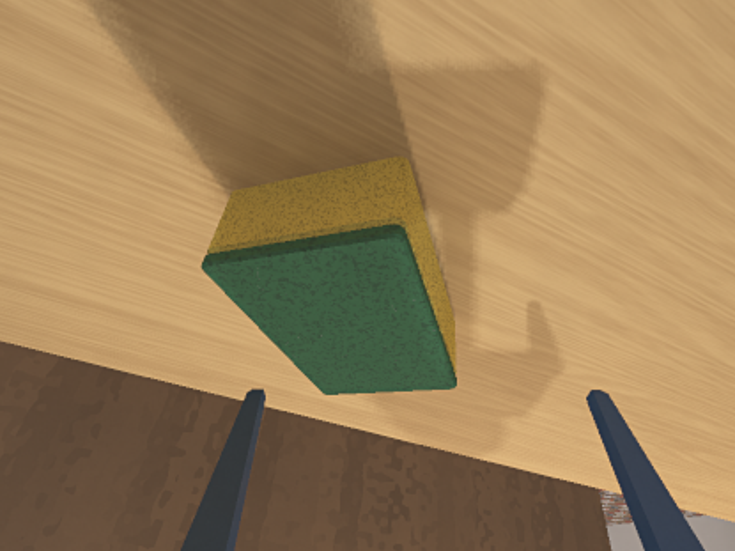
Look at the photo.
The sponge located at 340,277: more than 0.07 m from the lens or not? yes
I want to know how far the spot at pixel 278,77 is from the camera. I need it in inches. around 5.4 in
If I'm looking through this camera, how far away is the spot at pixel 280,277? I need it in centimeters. around 15.0 cm
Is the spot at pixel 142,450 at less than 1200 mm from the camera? yes
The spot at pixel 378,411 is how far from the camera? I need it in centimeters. around 35.6 cm
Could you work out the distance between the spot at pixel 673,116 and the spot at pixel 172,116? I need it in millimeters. around 165 mm
